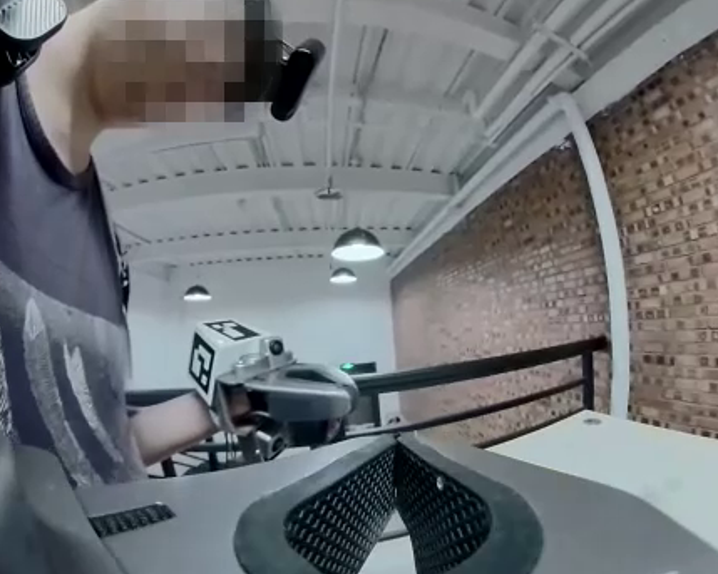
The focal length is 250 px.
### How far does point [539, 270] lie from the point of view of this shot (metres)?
1.55m.

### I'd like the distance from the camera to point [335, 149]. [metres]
2.30m.

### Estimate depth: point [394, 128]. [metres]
1.99m.

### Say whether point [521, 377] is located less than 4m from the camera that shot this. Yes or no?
Yes.

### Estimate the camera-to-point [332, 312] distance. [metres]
4.78m.

